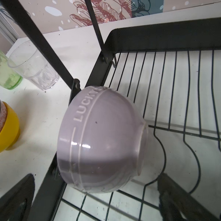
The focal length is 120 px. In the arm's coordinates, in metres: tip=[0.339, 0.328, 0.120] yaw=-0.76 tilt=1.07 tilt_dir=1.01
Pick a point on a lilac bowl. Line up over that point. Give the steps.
Lilac bowl: pixel (102, 137)
Going straight down, the gripper lands at: (99, 180)
Error right in the picture ≈ 0.009 m
Error up in the picture ≈ 0.028 m
Picture right, in the arm's axes = (cos(yaw), sin(yaw)) = (cos(-0.76), sin(-0.76)) = (0.725, -0.689)
Picture up, in the arm's axes = (-sin(yaw), cos(yaw)) = (0.689, 0.725)
Move = error right × picture right + error up × picture up = 0.009 × (0.725, -0.689) + 0.028 × (0.689, 0.725) = (0.026, 0.014) m
Goal = tip + move = (0.339, 0.328) + (0.026, 0.014) = (0.365, 0.342) m
Length of the move = √(0.026² + 0.014²) = 0.030 m
Already lined up (within 0.02 m)? 0.030 ≥ 0.02, so no
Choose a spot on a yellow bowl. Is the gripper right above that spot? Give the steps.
Yellow bowl: pixel (10, 130)
Going straight down, the gripper lands at: (99, 180)
Error right in the picture ≈ -0.202 m
Error up in the picture ≈ 0.092 m
Picture right, in the arm's axes = (cos(yaw), sin(yaw)) = (cos(-0.76), sin(-0.76)) = (0.725, -0.689)
Picture up, in the arm's axes = (-sin(yaw), cos(yaw)) = (0.689, 0.725)
Move = error right × picture right + error up × picture up = -0.202 × (0.725, -0.689) + 0.092 × (0.689, 0.725) = (-0.083, 0.206) m
Goal = tip + move = (0.339, 0.328) + (-0.083, 0.206) = (0.256, 0.534) m
Length of the move = √((-0.083)² + 0.206²) = 0.222 m
Lined up (within 0.02 m)? 0.222 ≥ 0.02, so no
